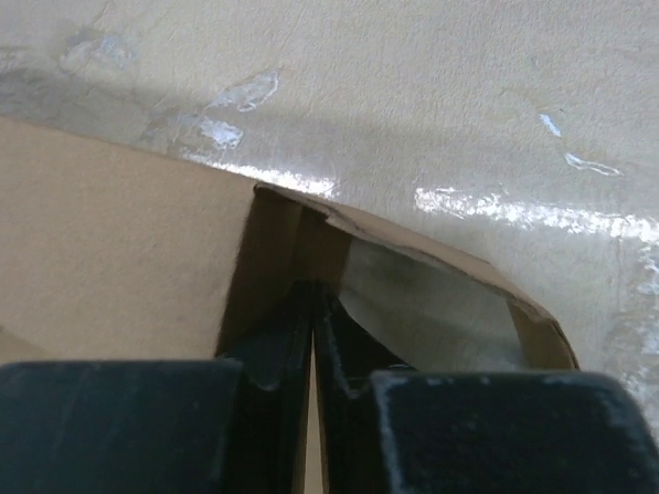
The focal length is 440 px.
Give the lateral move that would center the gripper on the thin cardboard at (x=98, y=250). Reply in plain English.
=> The off-center distance of the thin cardboard at (x=98, y=250) from the gripper centerline is 1.8 in left.
